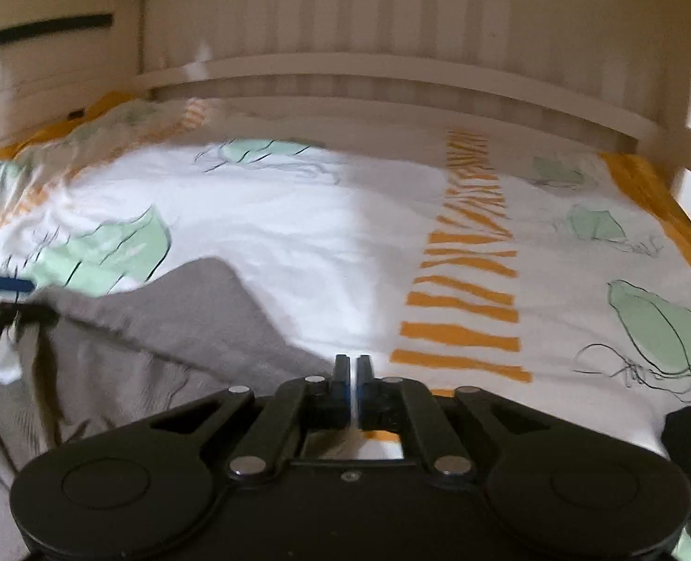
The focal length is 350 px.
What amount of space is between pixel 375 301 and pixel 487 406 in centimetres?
21.1

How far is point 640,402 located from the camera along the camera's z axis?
178 mm

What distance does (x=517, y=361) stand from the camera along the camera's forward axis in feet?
0.74

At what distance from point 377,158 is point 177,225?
374 millimetres

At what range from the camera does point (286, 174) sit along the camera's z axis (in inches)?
20.70

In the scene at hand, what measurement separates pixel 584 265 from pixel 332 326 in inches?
11.53

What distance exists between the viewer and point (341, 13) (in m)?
0.79

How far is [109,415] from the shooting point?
0.501ft

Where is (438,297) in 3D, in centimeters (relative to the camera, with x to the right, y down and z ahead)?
(7.8, 1.4, 28.9)

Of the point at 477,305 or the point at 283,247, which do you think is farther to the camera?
the point at 283,247

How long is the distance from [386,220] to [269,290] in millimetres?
175

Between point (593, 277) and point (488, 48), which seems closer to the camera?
point (593, 277)

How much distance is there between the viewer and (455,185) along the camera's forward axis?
540 mm

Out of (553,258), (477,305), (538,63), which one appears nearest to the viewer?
(477,305)

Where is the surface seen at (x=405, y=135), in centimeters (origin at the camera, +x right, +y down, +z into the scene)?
(13.4, -32.9, 73.7)

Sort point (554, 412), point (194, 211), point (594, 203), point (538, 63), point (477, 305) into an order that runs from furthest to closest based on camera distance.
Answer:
point (538, 63) → point (594, 203) → point (194, 211) → point (477, 305) → point (554, 412)

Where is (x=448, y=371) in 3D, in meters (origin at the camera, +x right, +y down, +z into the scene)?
(0.069, 0.061, 0.221)

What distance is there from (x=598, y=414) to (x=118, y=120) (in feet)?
4.26

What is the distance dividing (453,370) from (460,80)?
0.83 meters

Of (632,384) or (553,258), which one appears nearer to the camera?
(632,384)

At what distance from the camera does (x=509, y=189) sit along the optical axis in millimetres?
532

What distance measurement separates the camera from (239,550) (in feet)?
0.12

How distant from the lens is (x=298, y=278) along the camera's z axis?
314mm
